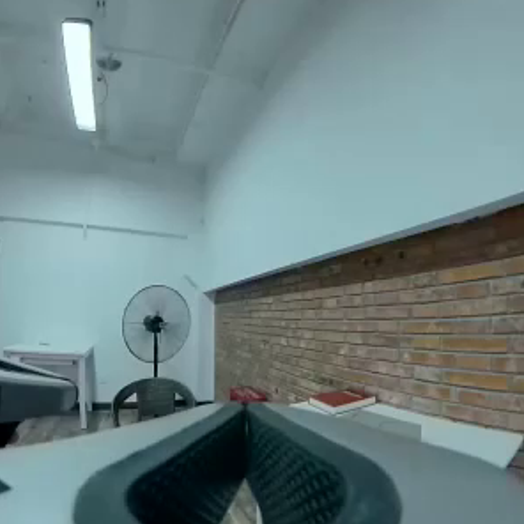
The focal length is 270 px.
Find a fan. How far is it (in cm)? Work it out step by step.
Location: (154, 323)
Endpoints: (131, 351), (179, 296)
Size in pixels = sqrt((179 - 131)**2 + (351 - 296)**2) = 73 px
Real size ~ 69.4 cm
Depth = focal length * real size / size in pixels = 270 * 69.4 / 73 = 256.7 cm
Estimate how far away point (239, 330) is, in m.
2.366
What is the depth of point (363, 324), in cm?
112.5
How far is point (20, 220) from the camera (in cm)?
247.0
